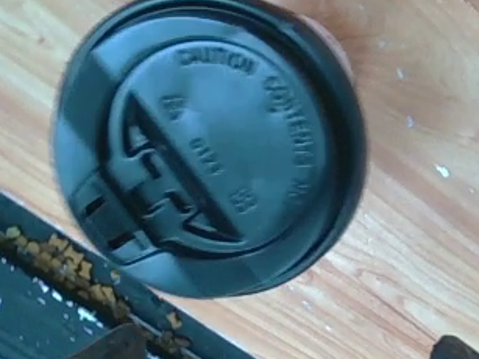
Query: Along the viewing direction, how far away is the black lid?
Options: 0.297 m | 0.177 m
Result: 0.177 m
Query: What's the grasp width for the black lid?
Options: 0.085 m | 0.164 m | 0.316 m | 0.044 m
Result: 0.085 m
